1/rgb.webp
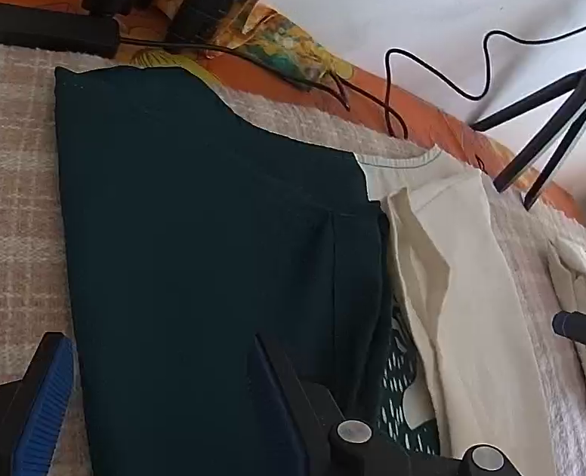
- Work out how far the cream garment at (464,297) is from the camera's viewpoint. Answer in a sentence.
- The z-distance from the camera to the cream garment at (464,297) is 282 millimeters.
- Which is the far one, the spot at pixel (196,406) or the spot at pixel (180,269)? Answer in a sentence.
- Looking at the spot at pixel (196,406) and the spot at pixel (180,269), the one further back is the spot at pixel (180,269).
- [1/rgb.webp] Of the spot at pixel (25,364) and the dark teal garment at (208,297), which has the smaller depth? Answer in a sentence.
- Between the spot at pixel (25,364) and the dark teal garment at (208,297), the one more in the foreground is the spot at pixel (25,364).
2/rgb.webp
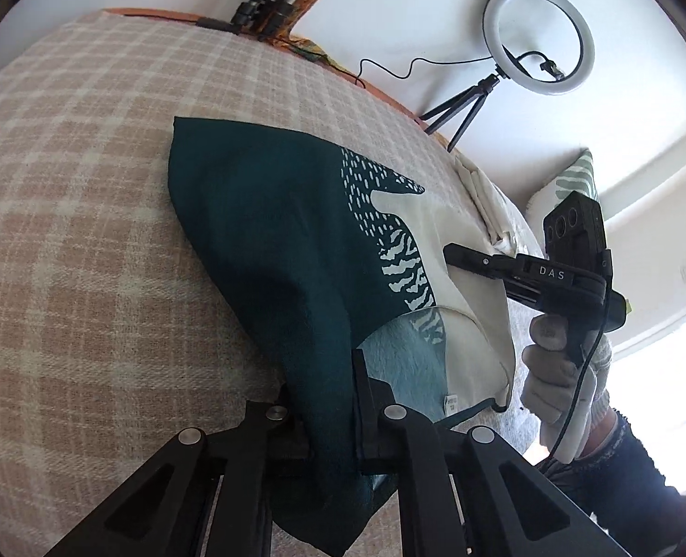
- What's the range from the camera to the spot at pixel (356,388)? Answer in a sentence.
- Seen from the camera, the spot at pixel (356,388) lies at a depth of 93 millimeters.
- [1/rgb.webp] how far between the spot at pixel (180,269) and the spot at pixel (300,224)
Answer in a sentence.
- The vector from the spot at pixel (180,269) to the spot at pixel (300,224) has a length of 69 millimeters.
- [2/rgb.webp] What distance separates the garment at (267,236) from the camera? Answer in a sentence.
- The garment at (267,236) is at a depth of 122 millimeters.
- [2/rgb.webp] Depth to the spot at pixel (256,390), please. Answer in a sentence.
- Relative to the camera, the spot at pixel (256,390) sits at a depth of 112 millimeters.
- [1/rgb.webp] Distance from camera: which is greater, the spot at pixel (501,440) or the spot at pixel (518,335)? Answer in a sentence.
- Between the spot at pixel (501,440) and the spot at pixel (518,335), the object deeper in the scene is the spot at pixel (518,335).
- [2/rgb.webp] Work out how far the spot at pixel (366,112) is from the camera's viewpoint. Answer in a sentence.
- The distance from the camera to the spot at pixel (366,112) comes out to 341 millimeters.
